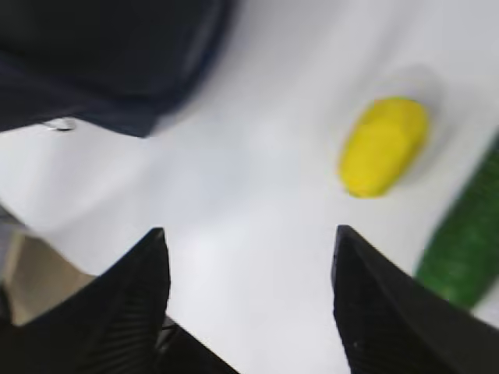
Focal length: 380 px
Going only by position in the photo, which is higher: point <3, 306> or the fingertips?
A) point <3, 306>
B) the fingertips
B)
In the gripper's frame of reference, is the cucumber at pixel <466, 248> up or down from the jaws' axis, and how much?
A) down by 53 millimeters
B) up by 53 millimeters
A)
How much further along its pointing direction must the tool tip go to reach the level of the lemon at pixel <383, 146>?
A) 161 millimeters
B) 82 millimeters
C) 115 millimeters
C)
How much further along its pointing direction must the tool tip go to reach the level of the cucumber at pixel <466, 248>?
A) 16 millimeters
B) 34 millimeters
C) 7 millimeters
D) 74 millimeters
D)
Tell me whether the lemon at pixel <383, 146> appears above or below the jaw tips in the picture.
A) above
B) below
A)
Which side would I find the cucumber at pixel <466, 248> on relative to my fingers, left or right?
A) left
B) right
B)
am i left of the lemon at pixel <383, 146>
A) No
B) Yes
B)
